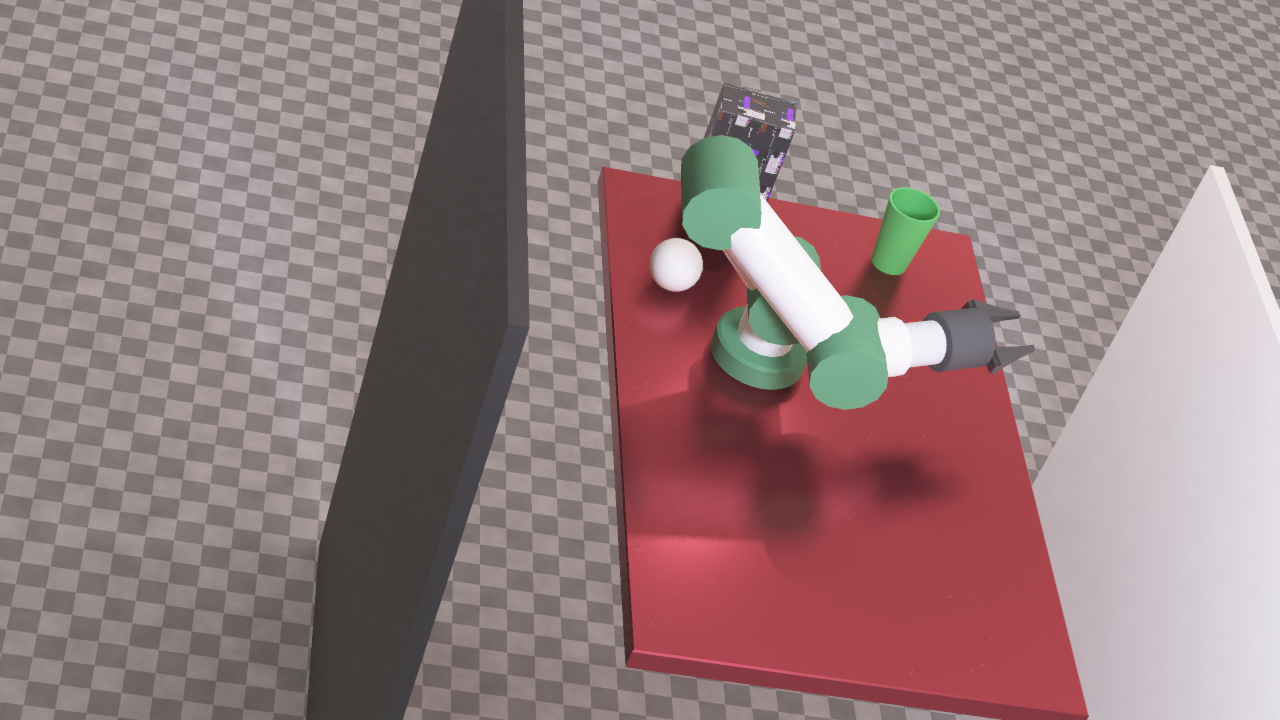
Estimate the camera's range to the cup at pixel (903, 229). Answer in a sentence. The camera is separated from the cup at pixel (903, 229) by 9.6 feet.
Please tell me the depth of the point at (668, 189) as seen from the camera. Answer in a sentence. The point at (668, 189) sits 9.8 feet from the camera.
Depth-wise, the point at (598, 298) or the point at (797, 262): which comes first? Answer in a sentence. Comparing the point at (598, 298) and the point at (797, 262), the smaller distance from the camera belongs to the point at (797, 262).
The ball at pixel (676, 264) or the point at (821, 105): which one is nearer the camera? Answer in a sentence. Between the point at (821, 105) and the ball at pixel (676, 264), the nearer to the camera turns out to be the ball at pixel (676, 264).
